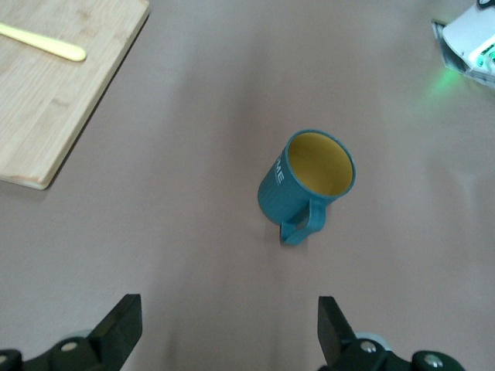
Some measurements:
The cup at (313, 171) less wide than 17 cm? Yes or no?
Yes.
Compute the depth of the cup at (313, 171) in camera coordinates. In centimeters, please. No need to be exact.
36 cm.
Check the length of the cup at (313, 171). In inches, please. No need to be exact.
5 in.
